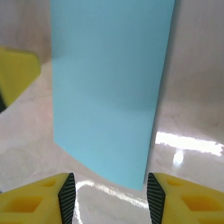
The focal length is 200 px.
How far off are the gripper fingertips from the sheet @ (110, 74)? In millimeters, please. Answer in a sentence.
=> The sheet @ (110, 74) sits 71 millimeters from the gripper's fingertips.
